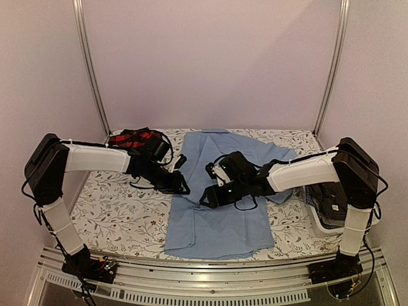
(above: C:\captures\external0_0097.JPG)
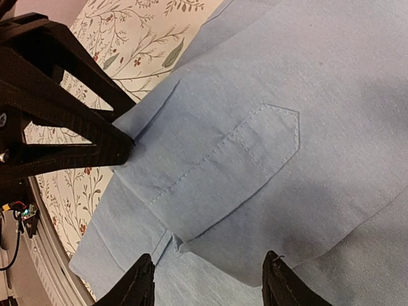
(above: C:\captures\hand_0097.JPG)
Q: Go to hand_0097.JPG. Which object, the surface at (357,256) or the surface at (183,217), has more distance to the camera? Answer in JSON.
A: {"result": "surface at (183,217)"}
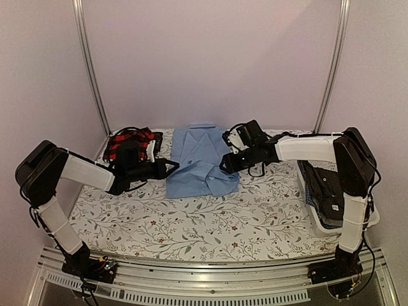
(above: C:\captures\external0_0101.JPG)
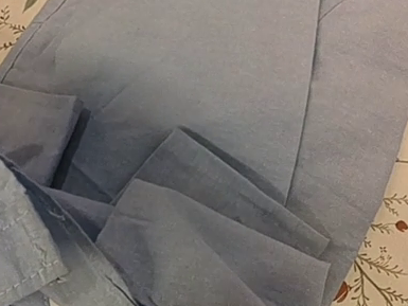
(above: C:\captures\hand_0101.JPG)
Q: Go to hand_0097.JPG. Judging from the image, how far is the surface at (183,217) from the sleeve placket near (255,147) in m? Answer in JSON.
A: {"result_m": 0.063}
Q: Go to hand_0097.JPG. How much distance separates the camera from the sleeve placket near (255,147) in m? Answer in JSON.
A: {"result_m": 0.123}
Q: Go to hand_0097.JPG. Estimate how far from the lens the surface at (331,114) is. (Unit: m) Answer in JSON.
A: {"result_m": 0.107}
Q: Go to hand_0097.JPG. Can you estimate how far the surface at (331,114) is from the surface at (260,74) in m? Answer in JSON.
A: {"result_m": 0.051}
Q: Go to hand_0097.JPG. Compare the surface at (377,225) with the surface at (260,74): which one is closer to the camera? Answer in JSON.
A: {"result": "surface at (377,225)"}
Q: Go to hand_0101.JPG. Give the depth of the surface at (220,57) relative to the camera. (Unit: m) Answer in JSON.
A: {"result_m": 0.195}
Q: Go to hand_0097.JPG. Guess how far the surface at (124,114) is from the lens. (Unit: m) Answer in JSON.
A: {"result_m": 0.118}
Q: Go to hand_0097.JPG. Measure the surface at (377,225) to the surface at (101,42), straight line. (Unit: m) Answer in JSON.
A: {"result_m": 0.372}
